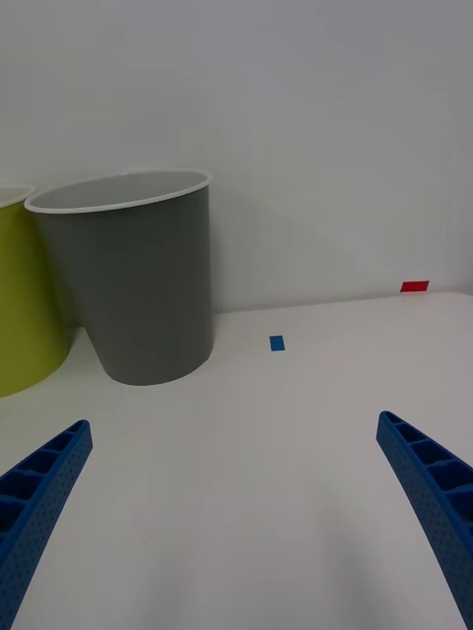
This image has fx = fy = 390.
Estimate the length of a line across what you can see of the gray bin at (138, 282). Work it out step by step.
True size ≈ 28.3 cm
Edges: (115, 175), (138, 385)
Size in pixels = √((138 - 115)² + (385 - 175)²) = 211 px
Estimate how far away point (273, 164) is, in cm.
53.2
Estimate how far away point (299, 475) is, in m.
0.354
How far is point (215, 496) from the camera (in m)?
0.343
